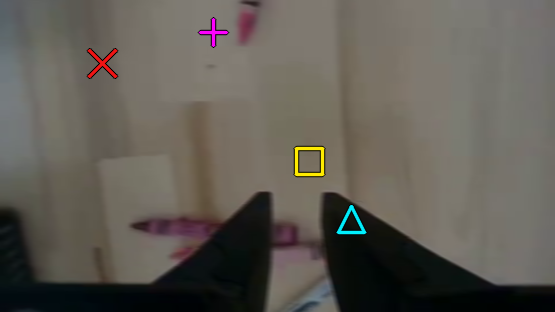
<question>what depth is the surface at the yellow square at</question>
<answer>0.196 m</answer>
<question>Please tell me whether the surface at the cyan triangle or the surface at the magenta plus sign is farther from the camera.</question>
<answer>the surface at the magenta plus sign</answer>
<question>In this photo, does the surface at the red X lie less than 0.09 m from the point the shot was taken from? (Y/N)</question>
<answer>N</answer>
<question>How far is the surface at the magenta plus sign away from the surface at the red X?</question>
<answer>0.062 m</answer>
